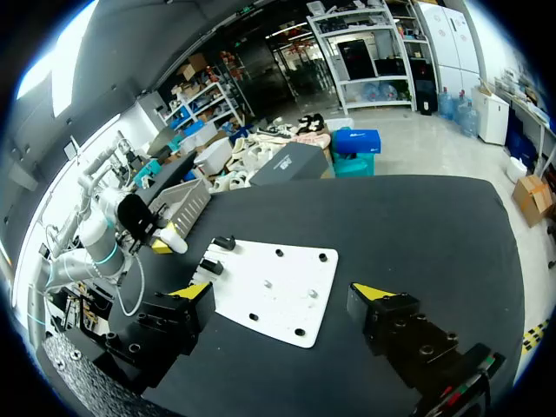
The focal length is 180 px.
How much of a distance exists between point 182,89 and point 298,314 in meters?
4.39

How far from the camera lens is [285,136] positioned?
1.13 meters

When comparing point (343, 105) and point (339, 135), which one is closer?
point (339, 135)

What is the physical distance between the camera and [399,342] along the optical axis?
4.7 centimetres

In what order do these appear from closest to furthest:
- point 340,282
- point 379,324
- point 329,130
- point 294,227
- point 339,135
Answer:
1. point 379,324
2. point 340,282
3. point 294,227
4. point 339,135
5. point 329,130

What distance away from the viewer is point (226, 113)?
3067mm

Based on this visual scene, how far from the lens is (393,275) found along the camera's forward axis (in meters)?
0.22

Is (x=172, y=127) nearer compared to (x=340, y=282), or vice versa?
(x=340, y=282)

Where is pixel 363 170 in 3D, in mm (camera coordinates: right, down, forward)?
(530, -309, 1080)

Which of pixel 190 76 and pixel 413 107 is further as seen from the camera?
pixel 190 76

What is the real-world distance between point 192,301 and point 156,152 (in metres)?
4.30

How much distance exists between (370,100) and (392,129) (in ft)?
3.03

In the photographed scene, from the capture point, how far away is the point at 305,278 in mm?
273

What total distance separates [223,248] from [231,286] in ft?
0.34

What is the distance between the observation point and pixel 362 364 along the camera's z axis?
0.525 feet

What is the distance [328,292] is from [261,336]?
0.12m

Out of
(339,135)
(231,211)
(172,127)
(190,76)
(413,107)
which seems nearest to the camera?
(231,211)

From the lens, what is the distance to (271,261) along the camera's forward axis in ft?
1.05

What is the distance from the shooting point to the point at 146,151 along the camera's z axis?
338.7 cm

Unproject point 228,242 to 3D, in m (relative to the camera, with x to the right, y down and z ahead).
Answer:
(-0.111, 0.051, 0.366)

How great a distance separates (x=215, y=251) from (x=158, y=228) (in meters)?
0.14

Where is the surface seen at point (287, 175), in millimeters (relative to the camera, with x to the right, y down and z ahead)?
(21, -179, 743)

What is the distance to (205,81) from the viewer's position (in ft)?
8.41
